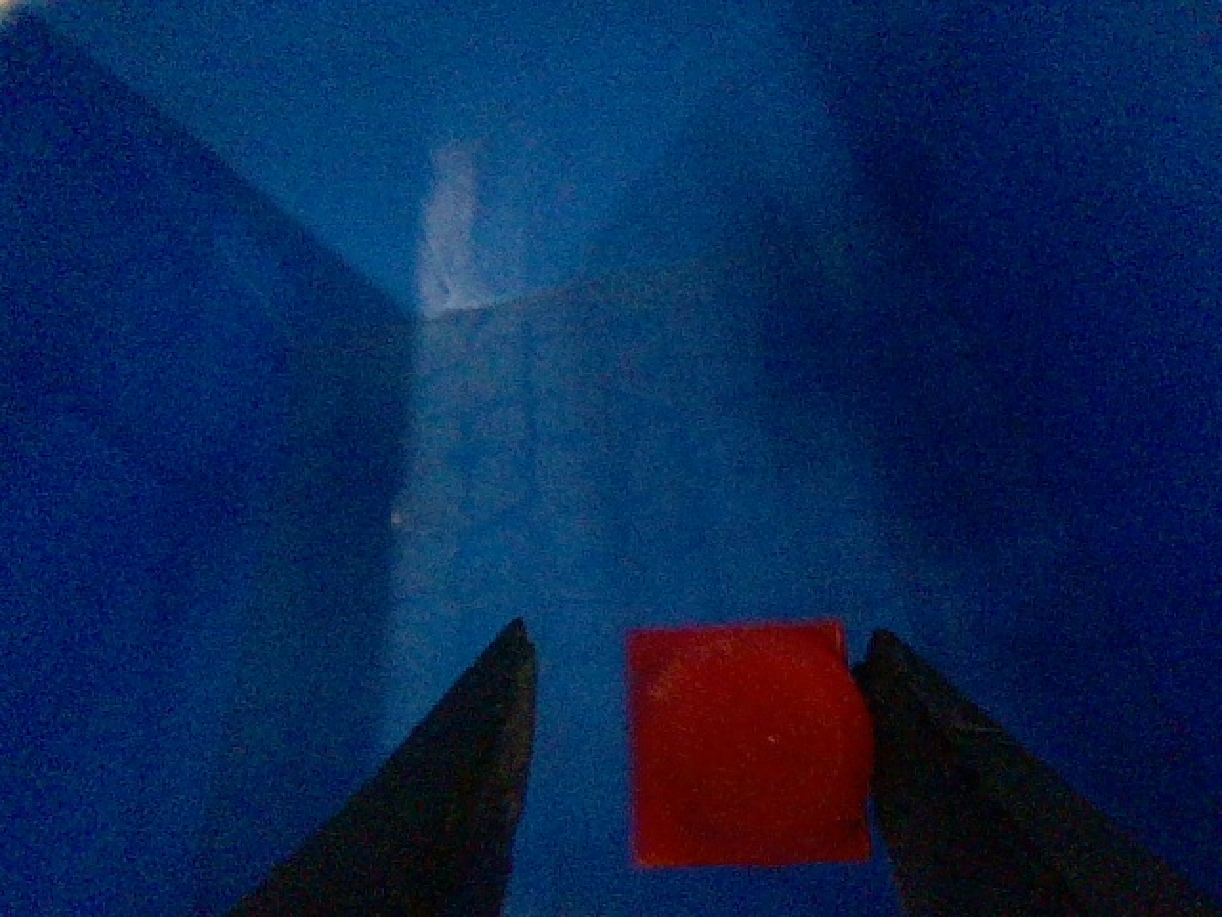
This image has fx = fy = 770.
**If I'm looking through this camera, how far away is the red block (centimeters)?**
9 centimeters

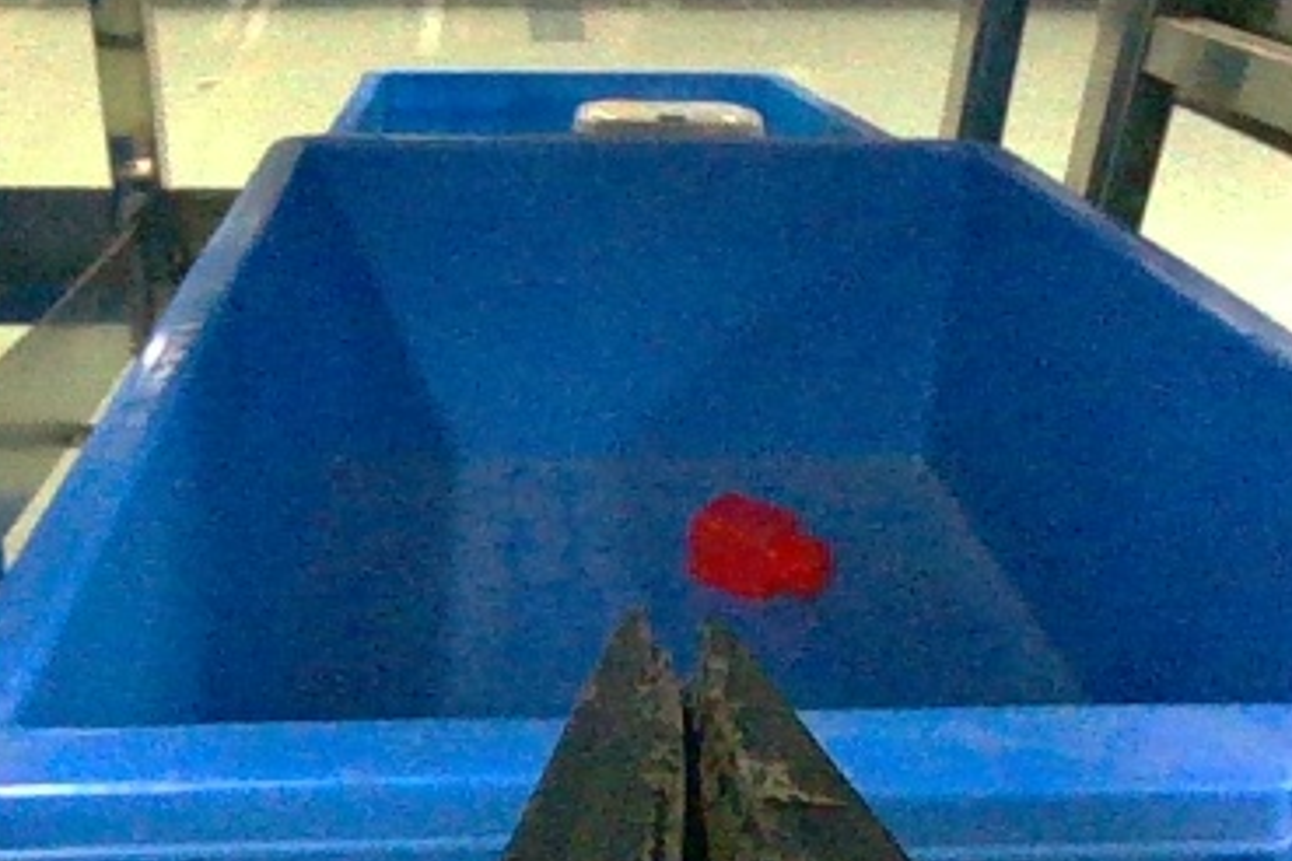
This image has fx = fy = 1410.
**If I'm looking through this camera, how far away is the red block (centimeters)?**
61 centimeters

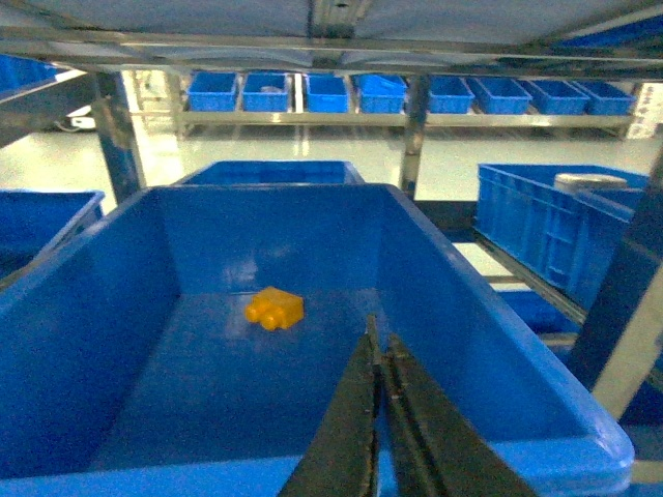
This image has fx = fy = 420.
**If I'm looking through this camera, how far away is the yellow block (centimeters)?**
56 centimeters

